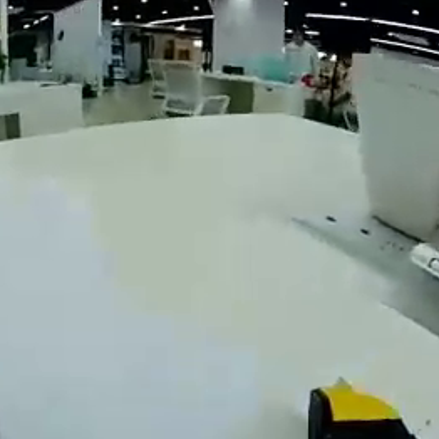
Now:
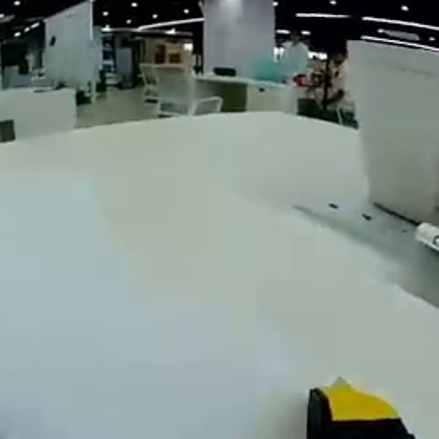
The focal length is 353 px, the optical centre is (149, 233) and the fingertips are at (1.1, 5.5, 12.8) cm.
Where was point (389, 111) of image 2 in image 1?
[395, 127]
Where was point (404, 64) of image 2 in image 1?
[413, 81]
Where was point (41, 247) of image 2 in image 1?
[38, 255]
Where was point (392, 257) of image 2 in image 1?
[388, 276]
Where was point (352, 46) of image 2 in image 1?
[361, 58]
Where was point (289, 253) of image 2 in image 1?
[283, 270]
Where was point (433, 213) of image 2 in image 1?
[432, 231]
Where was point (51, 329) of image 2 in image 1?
[44, 340]
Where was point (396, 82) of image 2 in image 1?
[403, 99]
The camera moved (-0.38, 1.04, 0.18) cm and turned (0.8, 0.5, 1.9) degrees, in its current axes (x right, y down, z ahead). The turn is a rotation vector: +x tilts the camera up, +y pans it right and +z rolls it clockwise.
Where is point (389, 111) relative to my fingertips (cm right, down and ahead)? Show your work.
In image 1: (395, 127)
Lens distortion: too large to triangulate
Depth by eye ≈ 21.4 cm
Right of the camera ≈ 18.5 cm
Down from the camera ≈ -9.4 cm
Offset = (right, down, depth) − fingertips = (18.5, -9.4, 21.4) − (1.1, 5.5, 12.8) = (17.4, -14.9, 8.6) cm
Between the fingers? no
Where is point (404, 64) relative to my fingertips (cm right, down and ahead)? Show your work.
In image 1: (413, 81)
Lens distortion: too large to triangulate
Depth by eye ≈ 17.7 cm
Right of the camera ≈ 17.8 cm
Down from the camera ≈ -11.8 cm
Offset = (right, down, depth) − fingertips = (17.8, -11.8, 17.7) − (1.1, 5.5, 12.8) = (16.7, -17.3, 4.9) cm
Between the fingers? no
